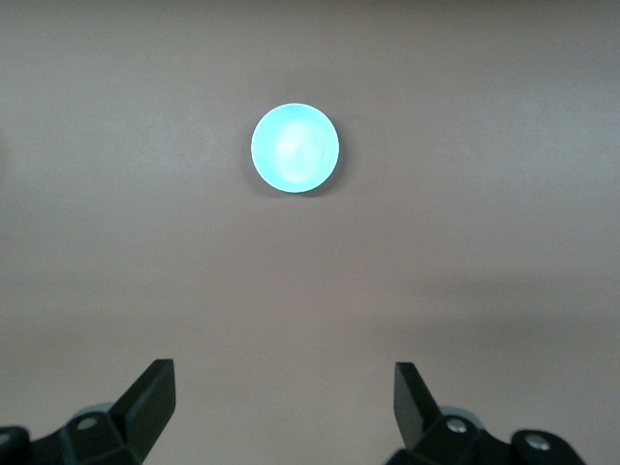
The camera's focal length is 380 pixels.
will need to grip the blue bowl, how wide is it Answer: 121 millimetres
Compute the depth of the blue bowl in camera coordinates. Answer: 546 millimetres
